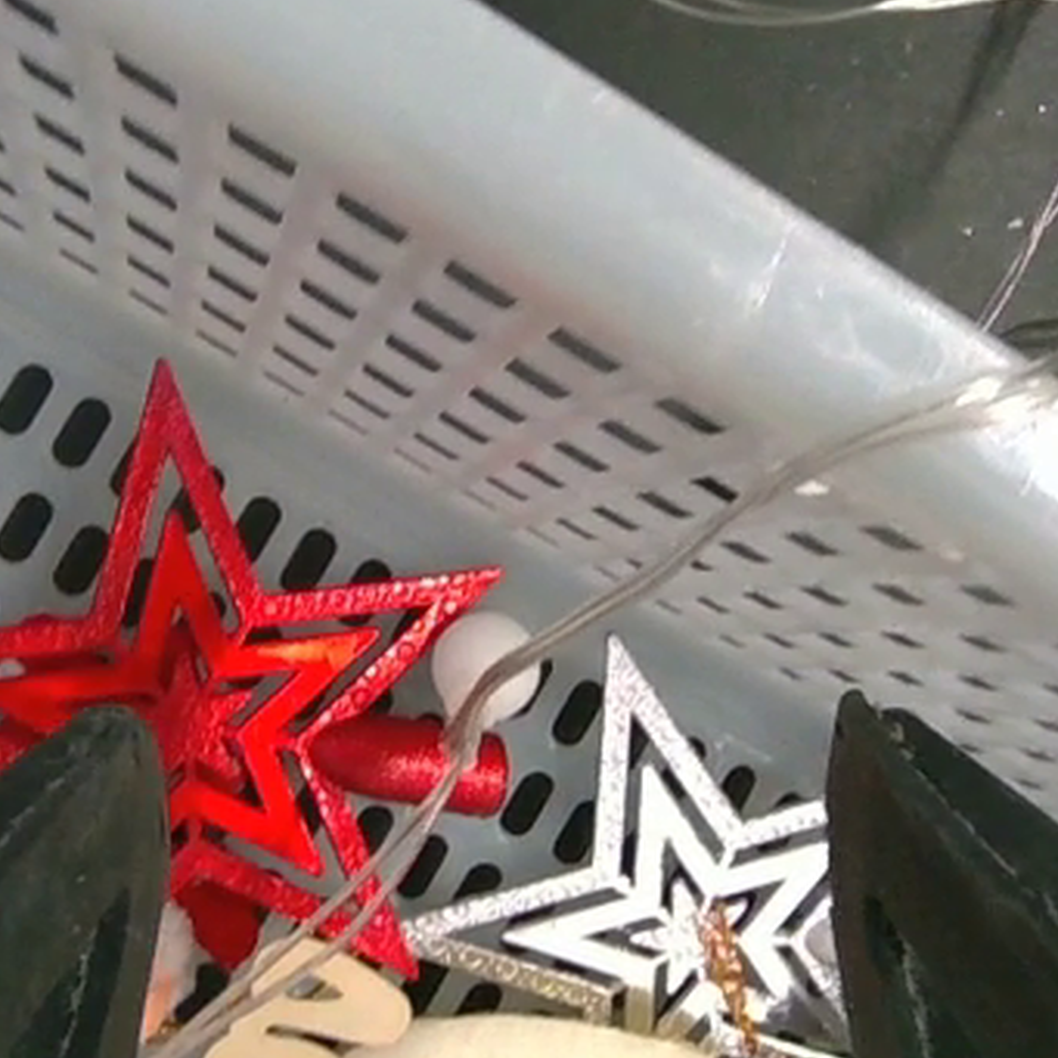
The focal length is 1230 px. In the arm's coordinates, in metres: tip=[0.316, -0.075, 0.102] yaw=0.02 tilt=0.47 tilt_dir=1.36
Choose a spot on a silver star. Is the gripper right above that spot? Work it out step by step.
Silver star: at (600, 938)
Where the gripper would land: (443, 592)
Gap right in the picture ≈ 0.024 m
Gap up in the picture ≈ -0.052 m
Picture right, in the arm's axes = (cos(yaw), sin(yaw)) = (cos(0.02), sin(0.02)) = (1.000, 0.020)
Picture up, in the arm's axes = (-sin(yaw), cos(yaw)) = (-0.020, 1.000)
Move = gap right * picture right + gap up * picture up = 0.024 * (1.000, 0.020) + (-0.052) * (-0.020, 1.000) = (0.025, -0.052) m
Goal = tip + move = (0.316, -0.075) + (0.025, -0.052) = (0.341, -0.127) m
Distance to move = sqrt(0.025^2 + (-0.052)^2) = 0.058 m
Lined up (within 0.02 m)? 0.058 >= 0.02, so no
